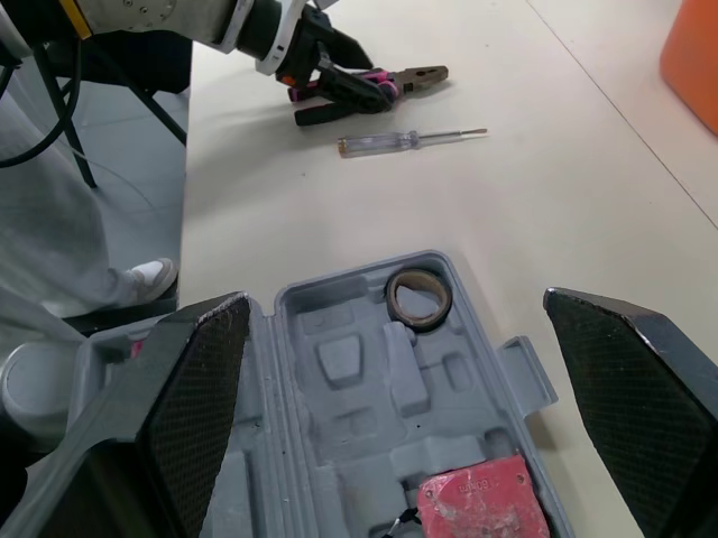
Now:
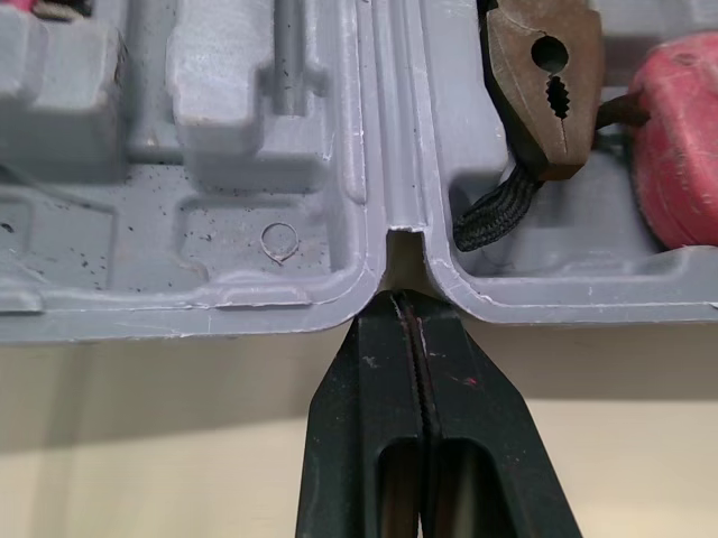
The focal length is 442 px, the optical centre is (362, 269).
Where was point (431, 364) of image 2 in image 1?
on the gripper
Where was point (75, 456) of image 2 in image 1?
out of view
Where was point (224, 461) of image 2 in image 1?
out of view
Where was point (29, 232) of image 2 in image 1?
out of view
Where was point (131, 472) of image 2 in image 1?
out of view
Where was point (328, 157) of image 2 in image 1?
out of view
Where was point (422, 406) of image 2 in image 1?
on the gripper
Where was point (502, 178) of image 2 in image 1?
out of view
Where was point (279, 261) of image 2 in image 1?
out of view
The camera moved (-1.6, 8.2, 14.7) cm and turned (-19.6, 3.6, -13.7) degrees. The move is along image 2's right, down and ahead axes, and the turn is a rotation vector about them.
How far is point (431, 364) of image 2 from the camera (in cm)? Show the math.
Same point in image 1: it moves with the camera, so can't triangulate
Depth ≈ 6.7 cm
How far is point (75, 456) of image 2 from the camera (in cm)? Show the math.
Same point in image 1: out of view, so can't triangulate
Depth ≈ 9.0 cm
